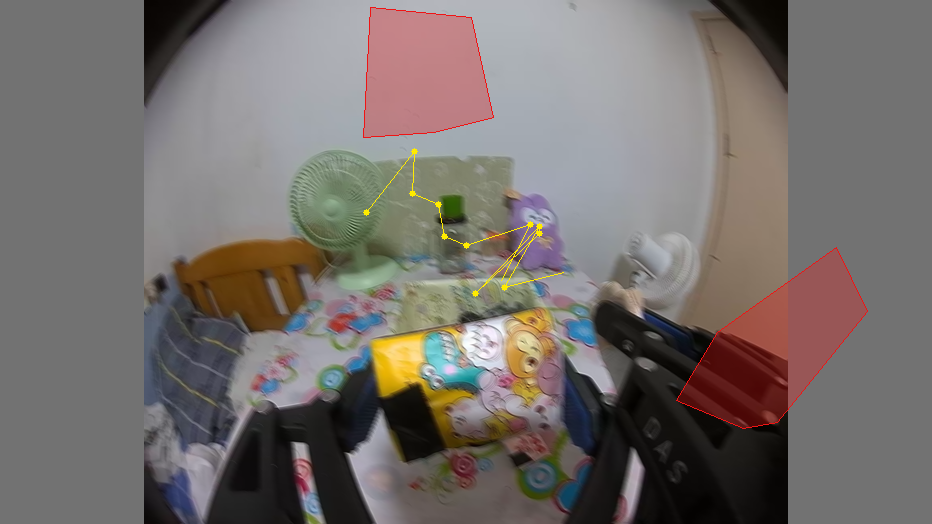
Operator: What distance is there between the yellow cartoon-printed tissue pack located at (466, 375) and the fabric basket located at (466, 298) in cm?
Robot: 30.0
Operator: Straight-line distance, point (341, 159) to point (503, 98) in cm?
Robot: 46.9
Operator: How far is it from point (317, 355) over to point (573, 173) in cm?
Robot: 81.4
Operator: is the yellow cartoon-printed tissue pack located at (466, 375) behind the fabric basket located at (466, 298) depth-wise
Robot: no
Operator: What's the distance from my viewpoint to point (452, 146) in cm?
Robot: 60.3
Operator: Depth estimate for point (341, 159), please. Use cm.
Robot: 38.6
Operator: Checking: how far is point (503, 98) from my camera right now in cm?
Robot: 54.6
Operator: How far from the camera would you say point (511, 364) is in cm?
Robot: 9.0
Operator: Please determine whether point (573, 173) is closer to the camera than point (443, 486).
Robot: no
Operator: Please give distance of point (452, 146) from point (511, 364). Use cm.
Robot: 65.3
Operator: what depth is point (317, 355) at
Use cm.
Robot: 36.0
